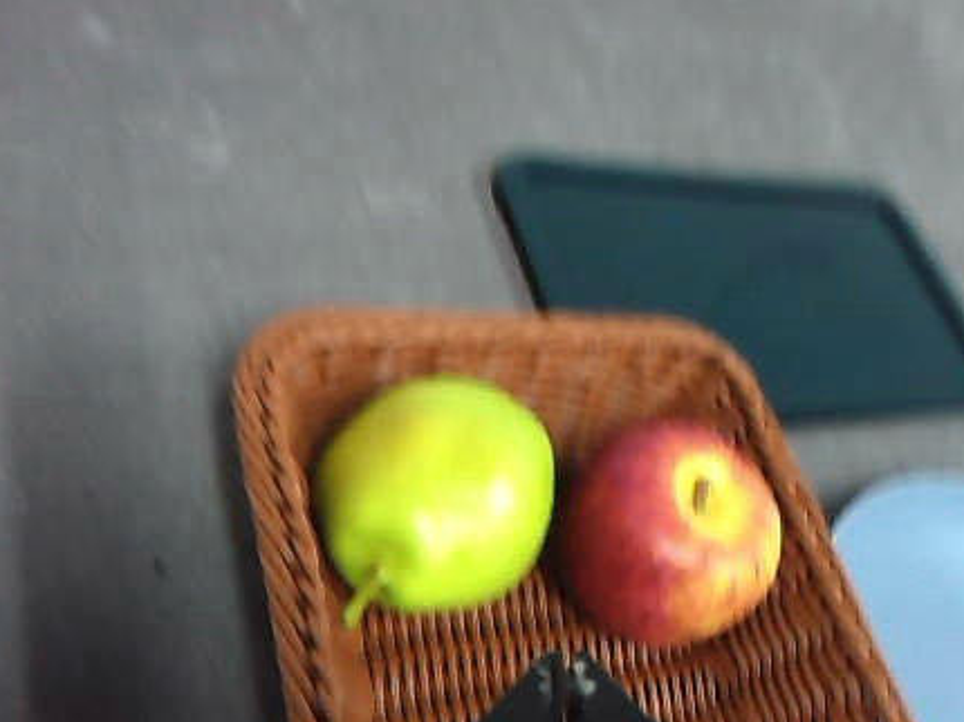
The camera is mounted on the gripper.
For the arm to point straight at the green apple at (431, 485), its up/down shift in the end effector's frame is 3.2 centimetres down.
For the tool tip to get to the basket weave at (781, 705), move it 7.5 centimetres to the right, 12.7 centimetres down and 19.3 centimetres forward.
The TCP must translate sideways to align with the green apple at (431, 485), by 3.9 centimetres to the left.
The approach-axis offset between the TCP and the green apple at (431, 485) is 15.8 centimetres.
